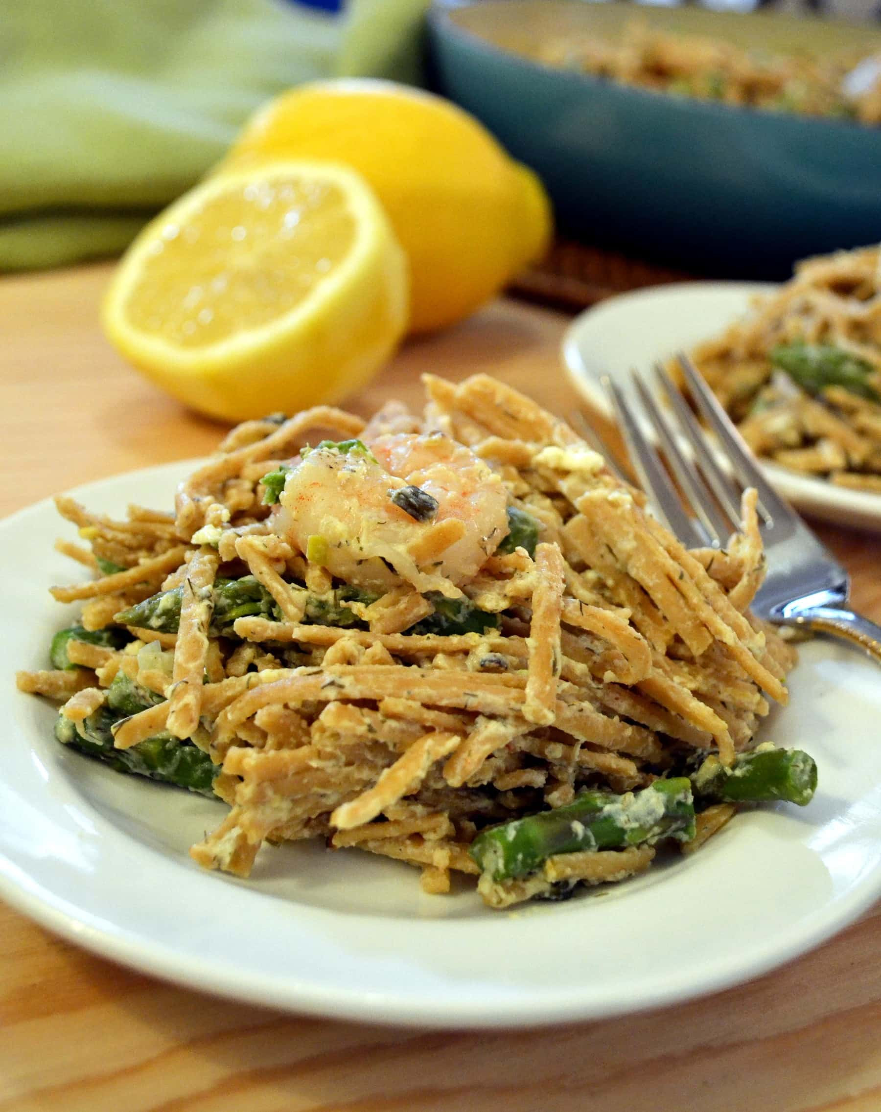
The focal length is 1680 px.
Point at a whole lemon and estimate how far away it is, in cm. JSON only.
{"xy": [416, 184], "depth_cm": 42.8}
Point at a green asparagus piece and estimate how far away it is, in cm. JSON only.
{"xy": [588, 828], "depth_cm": 23.6}
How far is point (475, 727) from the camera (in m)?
0.236
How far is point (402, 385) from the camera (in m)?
0.430
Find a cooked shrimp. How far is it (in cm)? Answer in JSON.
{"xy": [402, 522], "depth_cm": 24.4}
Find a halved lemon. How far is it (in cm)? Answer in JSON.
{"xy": [263, 290], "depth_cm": 38.5}
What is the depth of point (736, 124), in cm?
43.3
